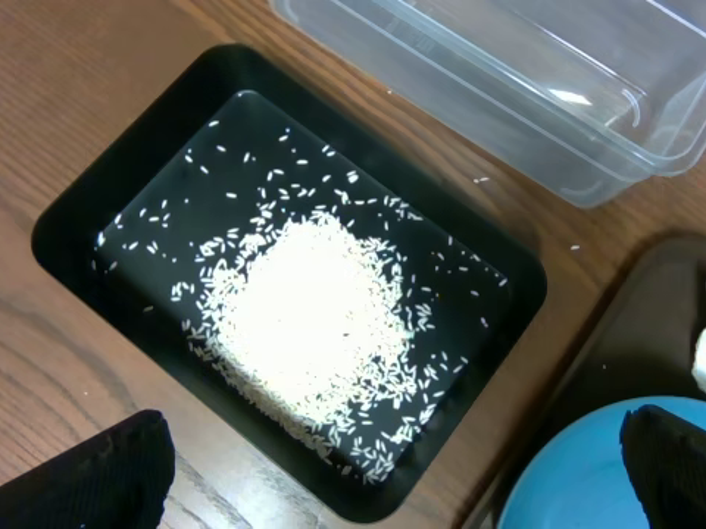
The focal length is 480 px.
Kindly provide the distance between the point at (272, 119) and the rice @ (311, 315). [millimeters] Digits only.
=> 144
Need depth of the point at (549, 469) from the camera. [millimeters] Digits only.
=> 262
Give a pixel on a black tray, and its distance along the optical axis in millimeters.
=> (84, 221), 323mm
